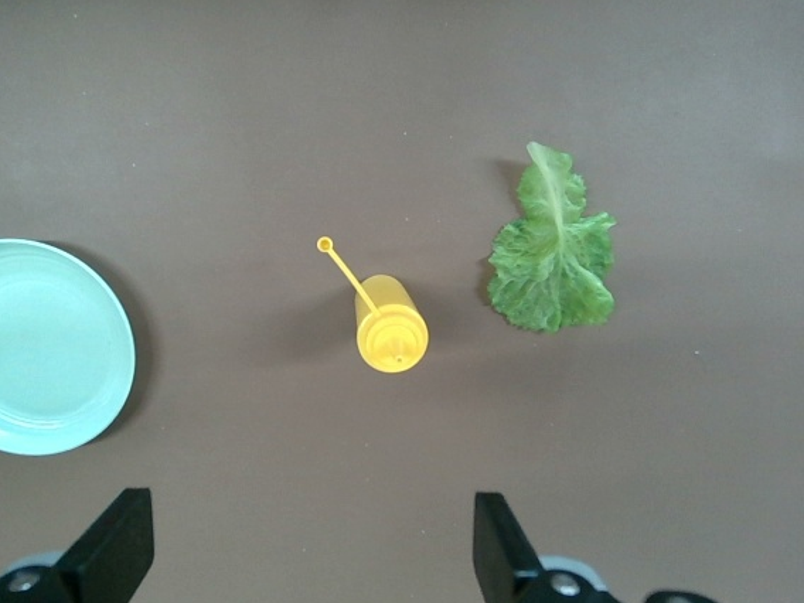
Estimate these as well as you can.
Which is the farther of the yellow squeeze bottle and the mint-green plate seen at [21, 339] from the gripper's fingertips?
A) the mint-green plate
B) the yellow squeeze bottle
A
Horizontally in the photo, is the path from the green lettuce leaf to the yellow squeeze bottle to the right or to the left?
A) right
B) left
B
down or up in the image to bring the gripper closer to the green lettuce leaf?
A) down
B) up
B
